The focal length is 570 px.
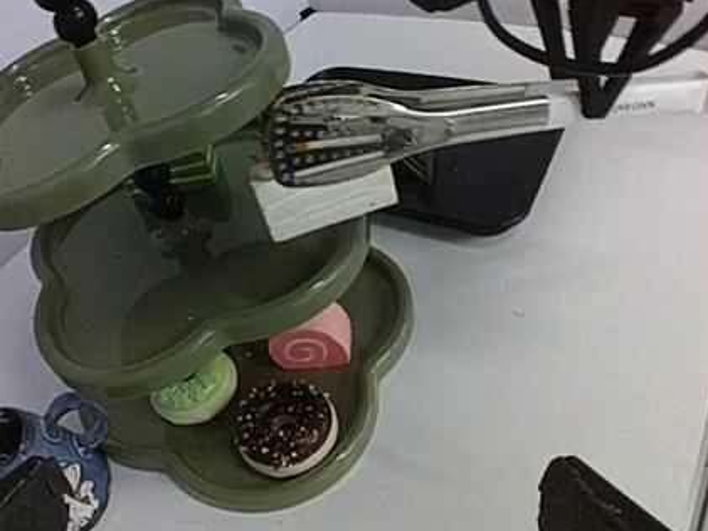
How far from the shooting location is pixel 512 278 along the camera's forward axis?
1.505 ft

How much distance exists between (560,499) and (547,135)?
0.546 meters

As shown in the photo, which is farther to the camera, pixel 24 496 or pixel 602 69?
pixel 602 69

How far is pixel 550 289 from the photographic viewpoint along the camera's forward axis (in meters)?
0.442

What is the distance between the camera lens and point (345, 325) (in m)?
0.418

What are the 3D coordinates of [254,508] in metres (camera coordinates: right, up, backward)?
(-0.062, -0.161, -0.351)

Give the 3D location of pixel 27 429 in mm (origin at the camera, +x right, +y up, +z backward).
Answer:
(-211, -114, -324)

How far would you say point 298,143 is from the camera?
0.255 meters

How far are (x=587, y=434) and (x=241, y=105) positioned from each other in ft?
0.980

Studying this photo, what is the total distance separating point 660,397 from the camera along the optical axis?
1.169 ft

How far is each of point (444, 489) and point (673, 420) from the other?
162mm

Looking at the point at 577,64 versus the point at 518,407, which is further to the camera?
the point at 518,407

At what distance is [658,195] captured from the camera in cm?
48.8

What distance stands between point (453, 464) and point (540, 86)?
0.779 feet

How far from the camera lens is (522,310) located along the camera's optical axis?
0.434 m

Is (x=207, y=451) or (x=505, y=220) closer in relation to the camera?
(x=207, y=451)

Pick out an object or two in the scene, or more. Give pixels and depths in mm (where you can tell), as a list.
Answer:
- chocolate doughnut [283, 422]: 363 mm
- pink roll [313, 343]: 405 mm
- white layered pastry [327, 205]: 284 mm
- green pastry [195, 394]

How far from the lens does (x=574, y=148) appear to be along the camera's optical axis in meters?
0.558
